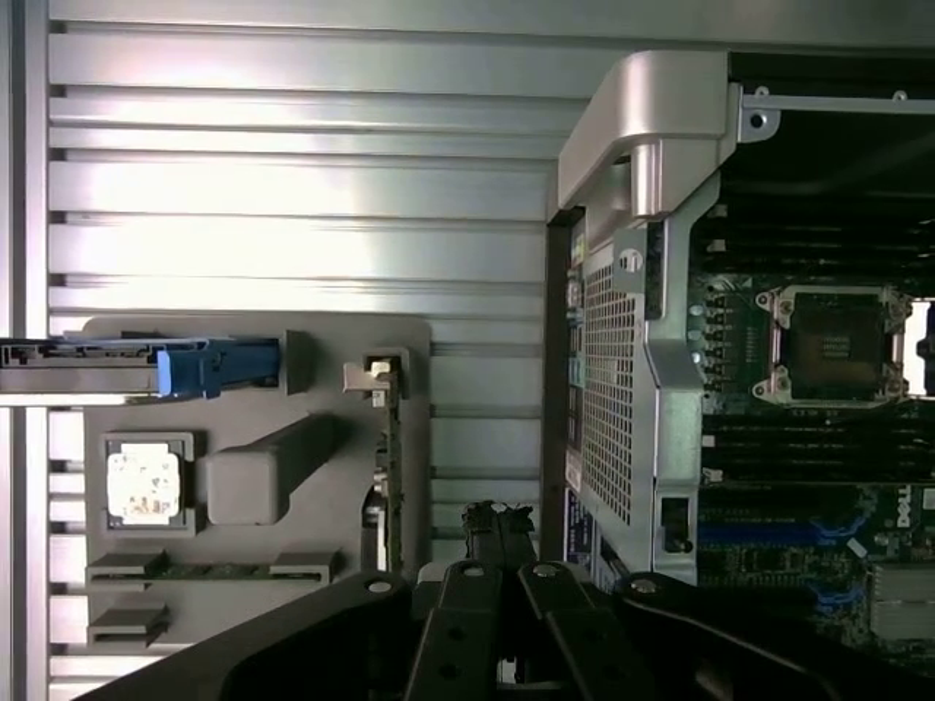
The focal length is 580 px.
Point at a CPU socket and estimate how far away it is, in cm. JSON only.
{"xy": [836, 336], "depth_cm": 35.2}
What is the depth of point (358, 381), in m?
0.243
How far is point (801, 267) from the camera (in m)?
0.350
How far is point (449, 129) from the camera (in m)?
0.365
